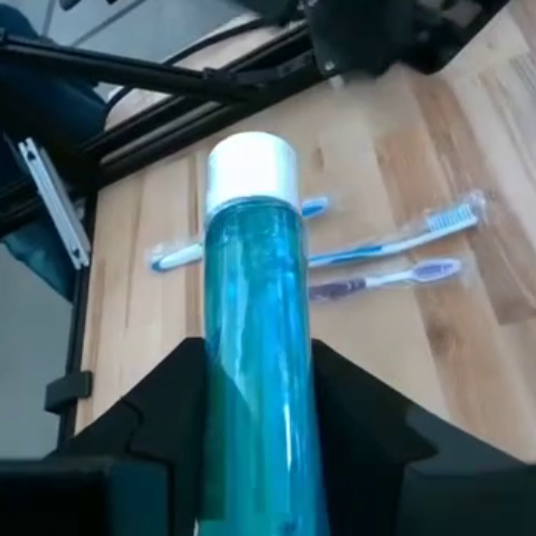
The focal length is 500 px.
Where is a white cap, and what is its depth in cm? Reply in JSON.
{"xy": [253, 160], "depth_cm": 11.0}
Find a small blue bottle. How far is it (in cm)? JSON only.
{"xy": [262, 510], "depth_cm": 7.4}
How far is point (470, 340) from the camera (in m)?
0.32
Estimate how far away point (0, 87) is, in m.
0.50
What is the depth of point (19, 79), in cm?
53.2
